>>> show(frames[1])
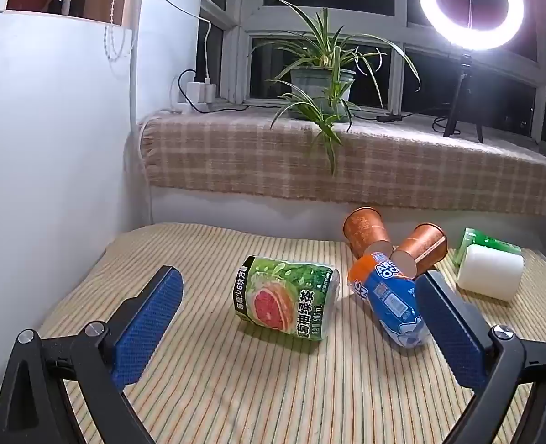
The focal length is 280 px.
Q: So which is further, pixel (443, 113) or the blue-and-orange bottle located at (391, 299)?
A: Pixel (443, 113).
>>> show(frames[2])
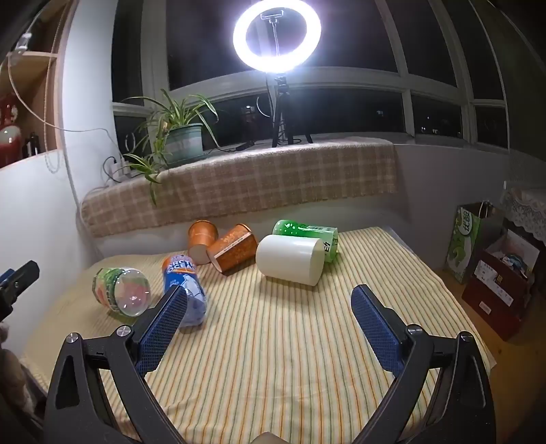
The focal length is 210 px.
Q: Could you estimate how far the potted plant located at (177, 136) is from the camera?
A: About 53.0 centimeters.
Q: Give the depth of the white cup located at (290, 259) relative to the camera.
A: About 30.4 centimeters.
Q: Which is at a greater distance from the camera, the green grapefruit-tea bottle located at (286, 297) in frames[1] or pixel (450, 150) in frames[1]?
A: Pixel (450, 150) in frames[1].
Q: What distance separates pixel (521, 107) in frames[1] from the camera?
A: About 95.8 centimeters.
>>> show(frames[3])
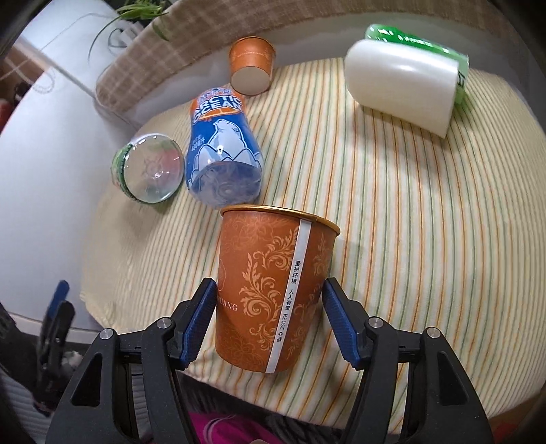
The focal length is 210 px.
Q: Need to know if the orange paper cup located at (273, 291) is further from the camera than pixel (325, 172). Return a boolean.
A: False
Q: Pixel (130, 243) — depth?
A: About 26.1 centimeters.
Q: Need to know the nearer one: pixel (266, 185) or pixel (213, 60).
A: Pixel (266, 185).
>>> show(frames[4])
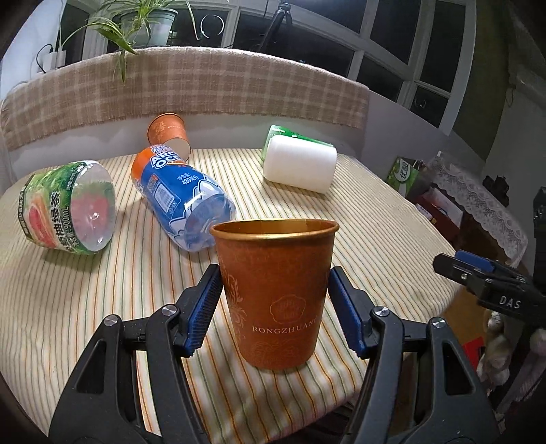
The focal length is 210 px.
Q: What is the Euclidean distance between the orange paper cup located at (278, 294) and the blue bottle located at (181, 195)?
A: About 11.2 centimeters.
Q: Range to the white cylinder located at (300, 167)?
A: About 28.0 centimeters.
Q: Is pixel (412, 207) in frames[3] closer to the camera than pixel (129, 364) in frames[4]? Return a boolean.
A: False
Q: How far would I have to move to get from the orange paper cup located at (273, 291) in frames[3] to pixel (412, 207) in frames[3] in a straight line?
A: About 11.8 centimeters.
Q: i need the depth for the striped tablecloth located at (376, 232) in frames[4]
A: About 27.5 centimeters.
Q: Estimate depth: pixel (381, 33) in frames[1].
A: About 94.0 centimeters.
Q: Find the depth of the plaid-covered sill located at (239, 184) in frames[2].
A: About 46.8 centimeters.
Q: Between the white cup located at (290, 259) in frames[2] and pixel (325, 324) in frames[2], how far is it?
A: About 10.6 centimeters.
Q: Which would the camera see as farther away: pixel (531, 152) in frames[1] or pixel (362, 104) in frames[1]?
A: Pixel (362, 104) in frames[1].
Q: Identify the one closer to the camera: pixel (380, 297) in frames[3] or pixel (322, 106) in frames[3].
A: Pixel (380, 297) in frames[3].
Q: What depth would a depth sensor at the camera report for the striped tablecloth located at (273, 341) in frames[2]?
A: About 23.6 centimeters.
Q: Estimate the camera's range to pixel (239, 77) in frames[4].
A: About 33.5 centimeters.
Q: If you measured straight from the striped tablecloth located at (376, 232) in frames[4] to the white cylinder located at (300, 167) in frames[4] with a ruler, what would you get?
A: About 14.1 centimeters.
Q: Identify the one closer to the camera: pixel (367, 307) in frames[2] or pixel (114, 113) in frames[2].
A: Pixel (367, 307) in frames[2].
